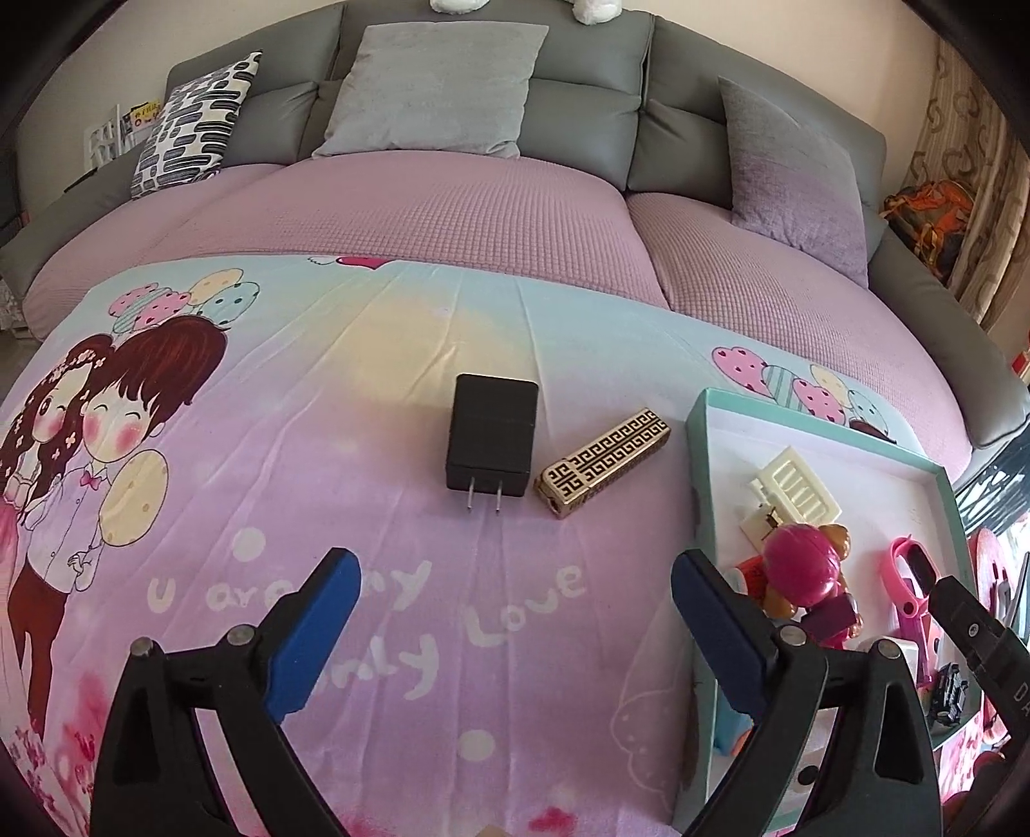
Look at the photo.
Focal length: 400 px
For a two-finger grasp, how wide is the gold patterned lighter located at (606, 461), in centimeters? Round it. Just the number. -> 2
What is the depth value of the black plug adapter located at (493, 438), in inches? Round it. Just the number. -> 7
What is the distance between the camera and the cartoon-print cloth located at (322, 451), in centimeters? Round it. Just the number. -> 19
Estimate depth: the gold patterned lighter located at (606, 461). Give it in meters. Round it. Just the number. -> 0.19
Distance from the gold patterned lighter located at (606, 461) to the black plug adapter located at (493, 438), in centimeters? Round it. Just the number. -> 6
